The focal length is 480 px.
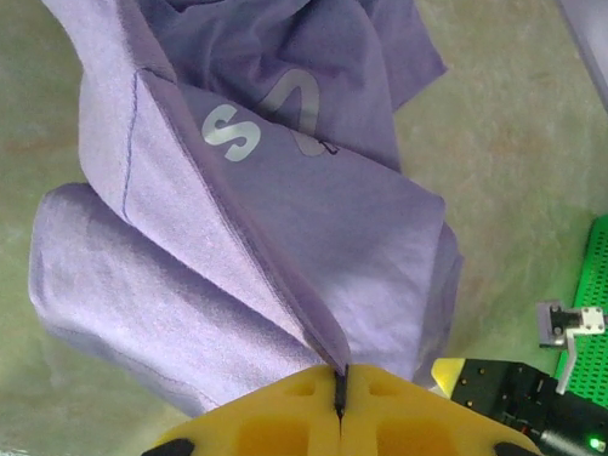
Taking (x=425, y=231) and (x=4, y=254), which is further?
(x=425, y=231)

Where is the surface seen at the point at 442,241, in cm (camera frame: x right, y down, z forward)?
(10.6, 1.1, 35.8)

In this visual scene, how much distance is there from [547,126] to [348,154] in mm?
351

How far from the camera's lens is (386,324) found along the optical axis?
35.4 centimetres

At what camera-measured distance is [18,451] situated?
0.262 m

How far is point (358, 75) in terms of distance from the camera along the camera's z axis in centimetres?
31.9

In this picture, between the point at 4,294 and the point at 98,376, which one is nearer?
the point at 4,294

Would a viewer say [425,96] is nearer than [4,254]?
No

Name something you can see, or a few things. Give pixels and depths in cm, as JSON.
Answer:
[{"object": "lavender t-shirt", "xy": [311, 223], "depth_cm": 32.4}]

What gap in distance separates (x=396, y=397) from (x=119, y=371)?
0.819 ft

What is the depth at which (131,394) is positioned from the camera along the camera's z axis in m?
0.293

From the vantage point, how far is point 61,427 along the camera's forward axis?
27.2cm

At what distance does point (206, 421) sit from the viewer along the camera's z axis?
0.234 feet

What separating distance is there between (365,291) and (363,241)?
3.7cm

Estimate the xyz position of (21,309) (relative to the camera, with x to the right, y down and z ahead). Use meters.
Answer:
(-0.145, 0.042, 0.254)

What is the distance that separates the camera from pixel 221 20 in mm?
275

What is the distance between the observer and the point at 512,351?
21.65 inches

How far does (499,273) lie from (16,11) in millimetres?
478
